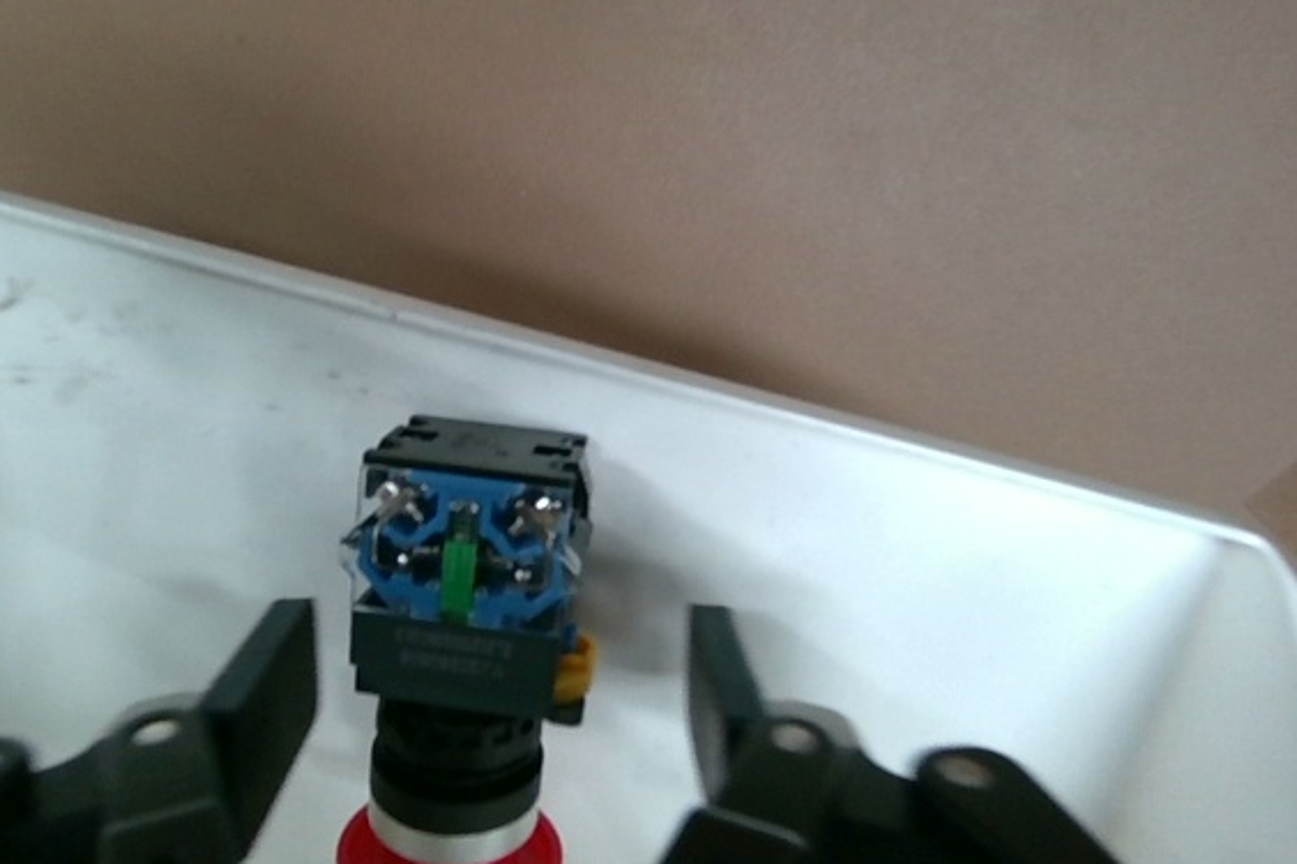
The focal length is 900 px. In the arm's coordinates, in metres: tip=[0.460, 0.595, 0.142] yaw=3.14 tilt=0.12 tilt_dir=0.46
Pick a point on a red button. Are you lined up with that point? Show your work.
Red button: at (471, 623)
Spot straight below the gripper: (506, 641)
Offset right in the picture ≈ -0.004 m
Offset up in the picture ≈ 0.011 m
Picture right, in the arm's axes = (cos(yaw), sin(yaw)) = (cos(3.14), sin(3.14)) = (-1.000, 0.002)
Picture up, in the arm's axes = (-sin(yaw), cos(yaw)) = (-0.002, -1.000)
Move = offset right × picture right + offset up × picture up = -0.004 × (-1.000, 0.002) + 0.011 × (-0.002, -1.000) = (0.004, -0.011) m
New position = tip + move = (0.460, 0.595) + (0.004, -0.011) = (0.464, 0.584) m
Length of the move = √(0.004² + (-0.011)²) = 0.012 m
Lined up (within 0.02 m)? 0.012 < 0.02, so yes
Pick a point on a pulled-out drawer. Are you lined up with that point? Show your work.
Pulled-out drawer: at (97, 455)
Spot straight below the gripper: (506, 641)
Offset right in the picture ≈ -0.091 m
Offset up in the picture ≈ 0.028 m
Picture right, in the arm's axes = (cos(yaw), sin(yaw)) = (cos(3.14), sin(3.14)) = (-1.000, 0.002)
Picture up, in the arm's axes = (-sin(yaw), cos(yaw)) = (-0.002, -1.000)
Move = offset right × picture right + offset up × picture up = -0.091 × (-1.000, 0.002) + 0.028 × (-0.002, -1.000) = (0.091, -0.028) m
New position = tip + move = (0.460, 0.595) + (0.091, -0.028) = (0.551, 0.567) m
Length of the move = √(0.091² + (-0.028)²) = 0.095 m
Lined up (within 0.02 m)? 0.095 ≥ 0.02, so no
